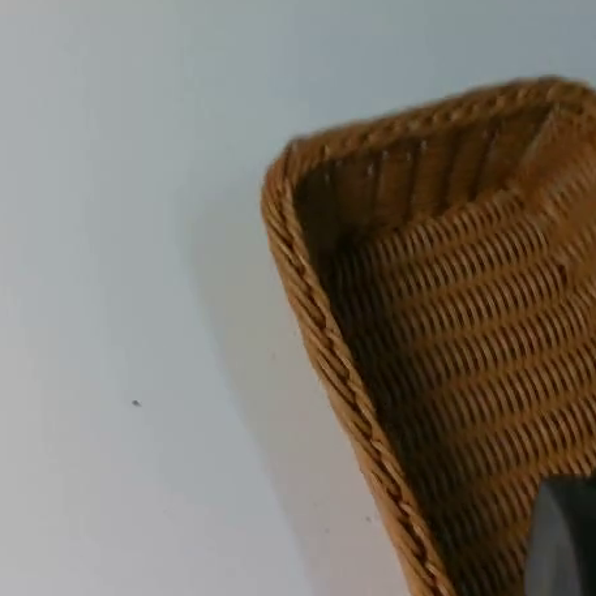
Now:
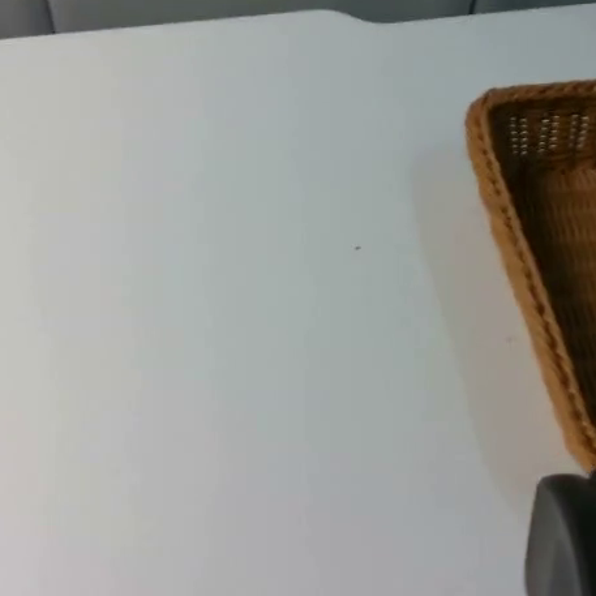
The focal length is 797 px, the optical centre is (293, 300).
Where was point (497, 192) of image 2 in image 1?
[325, 338]
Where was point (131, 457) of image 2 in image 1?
out of view
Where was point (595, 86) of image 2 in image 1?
[435, 116]
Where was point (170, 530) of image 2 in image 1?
out of view
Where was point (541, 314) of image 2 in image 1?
[417, 555]
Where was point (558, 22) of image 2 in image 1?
out of view
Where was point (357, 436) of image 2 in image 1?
out of view
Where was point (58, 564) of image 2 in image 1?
out of view
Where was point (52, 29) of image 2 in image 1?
out of view
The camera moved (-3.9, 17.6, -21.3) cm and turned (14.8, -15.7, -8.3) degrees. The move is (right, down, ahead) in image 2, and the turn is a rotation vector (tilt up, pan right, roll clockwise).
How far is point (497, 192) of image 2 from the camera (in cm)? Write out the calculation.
In image 1: (325, 338)
Lens distortion: small
With the camera's turn undone = (325, 338) rotated by (-14.8, 15.7, 8.3) degrees = (537, 582)
Shift in y = 582 - 192 = 390 px
Pixels from centre = 582 - 300 = 282 px
Depth = (focal length · move down - pixels from centre · move ahead) / shift = (797 · 17.6 - 282 · (-21.3)) / 390 = (14027.2 - (-6006.6)) / 390 = 20033.8 / 390 = 51.4 cm
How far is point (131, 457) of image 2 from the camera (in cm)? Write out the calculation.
In image 1: out of view, so can't triangulate
Depth by eye ≈ 46.9 cm
